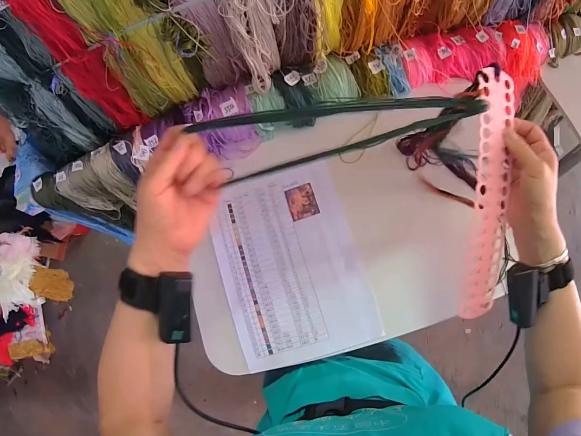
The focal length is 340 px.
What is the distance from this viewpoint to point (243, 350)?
0.478 meters

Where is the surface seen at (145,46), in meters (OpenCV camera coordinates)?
(-0.194, -0.228, 0.374)

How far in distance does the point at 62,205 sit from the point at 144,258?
387 millimetres

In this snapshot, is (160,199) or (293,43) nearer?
(160,199)

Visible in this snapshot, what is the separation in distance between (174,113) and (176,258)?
296 mm

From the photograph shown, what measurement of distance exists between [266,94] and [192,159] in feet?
0.782

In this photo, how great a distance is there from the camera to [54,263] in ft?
5.687

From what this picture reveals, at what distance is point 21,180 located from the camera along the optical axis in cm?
50.9

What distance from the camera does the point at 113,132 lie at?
1.709 feet

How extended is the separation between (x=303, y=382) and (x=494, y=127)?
0.423 meters

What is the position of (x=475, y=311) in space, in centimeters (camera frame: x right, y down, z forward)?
(22.9, 11.8, 35.9)

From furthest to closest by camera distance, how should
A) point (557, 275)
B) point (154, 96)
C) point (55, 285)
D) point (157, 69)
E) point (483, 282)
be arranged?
point (55, 285)
point (154, 96)
point (157, 69)
point (483, 282)
point (557, 275)

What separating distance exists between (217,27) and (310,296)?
0.404 meters

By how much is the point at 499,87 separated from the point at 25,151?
805mm

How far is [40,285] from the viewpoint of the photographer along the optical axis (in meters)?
0.993

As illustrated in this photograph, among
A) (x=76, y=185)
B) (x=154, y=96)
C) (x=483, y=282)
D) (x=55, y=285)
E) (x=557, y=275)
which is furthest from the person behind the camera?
(x=55, y=285)

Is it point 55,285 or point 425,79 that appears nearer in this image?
point 425,79

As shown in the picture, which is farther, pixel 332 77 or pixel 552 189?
pixel 332 77

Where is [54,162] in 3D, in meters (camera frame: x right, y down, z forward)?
(-0.448, -0.102, 0.512)

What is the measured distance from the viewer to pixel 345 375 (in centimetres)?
43.7

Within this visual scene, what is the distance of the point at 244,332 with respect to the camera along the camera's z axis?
488 millimetres

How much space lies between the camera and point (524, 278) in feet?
0.929

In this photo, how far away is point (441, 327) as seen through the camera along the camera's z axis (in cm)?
135.1
